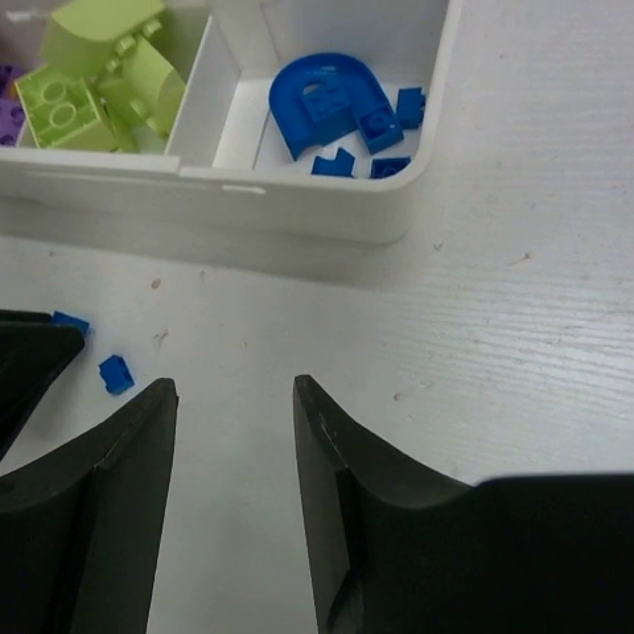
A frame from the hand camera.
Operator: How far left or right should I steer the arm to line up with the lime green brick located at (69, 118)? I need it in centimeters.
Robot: left 7.8 cm
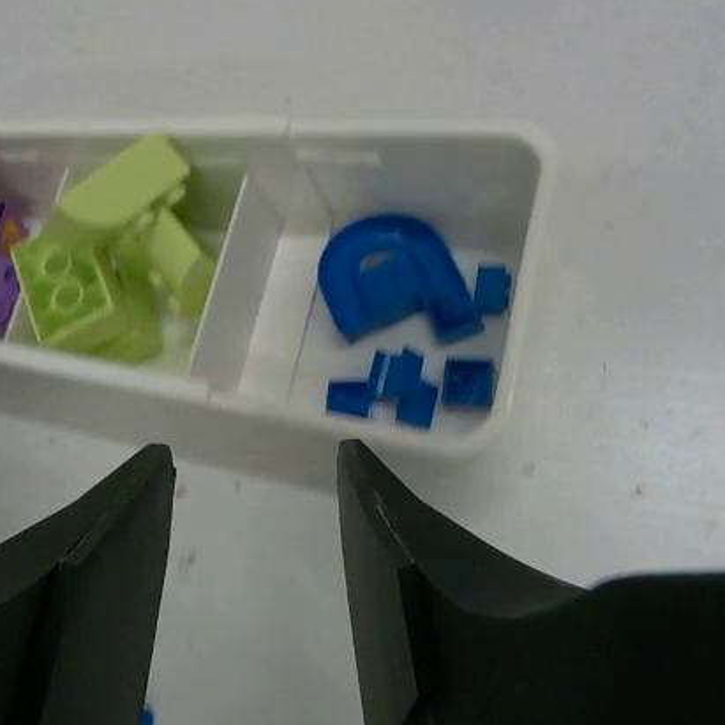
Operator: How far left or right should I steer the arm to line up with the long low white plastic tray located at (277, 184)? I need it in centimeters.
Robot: right 0.6 cm
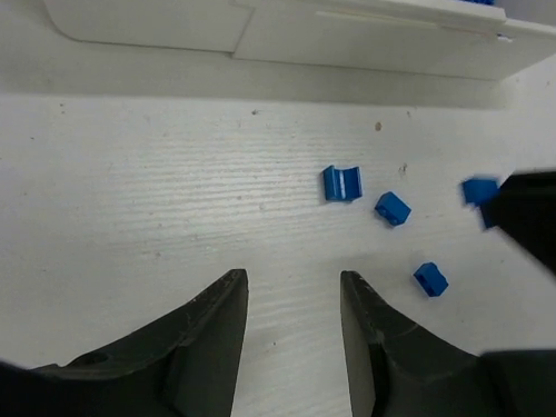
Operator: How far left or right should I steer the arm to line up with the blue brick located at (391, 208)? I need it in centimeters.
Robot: right 4.5 cm
